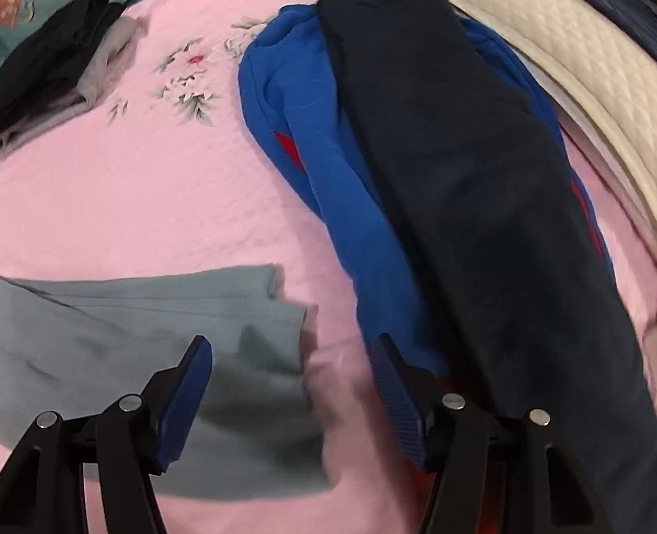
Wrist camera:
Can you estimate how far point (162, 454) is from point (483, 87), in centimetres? 30.1 centimetres
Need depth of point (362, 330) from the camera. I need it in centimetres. 13.9 centimetres
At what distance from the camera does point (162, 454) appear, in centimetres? 5.8 centimetres
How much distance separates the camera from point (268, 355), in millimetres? 141 millimetres
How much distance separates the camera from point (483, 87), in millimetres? 209 millimetres
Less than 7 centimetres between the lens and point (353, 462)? Nope
